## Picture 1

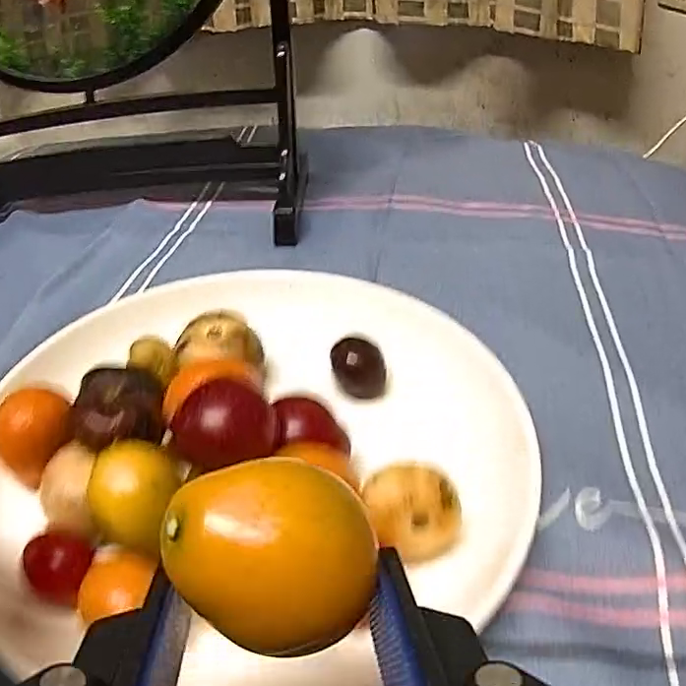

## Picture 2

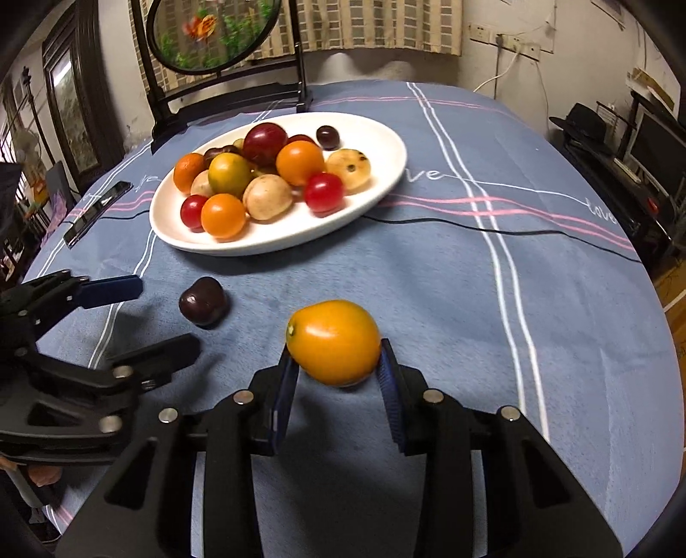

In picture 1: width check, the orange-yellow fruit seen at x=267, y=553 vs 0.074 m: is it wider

no

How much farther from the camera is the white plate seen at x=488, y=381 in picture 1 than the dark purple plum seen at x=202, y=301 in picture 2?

0.119 m

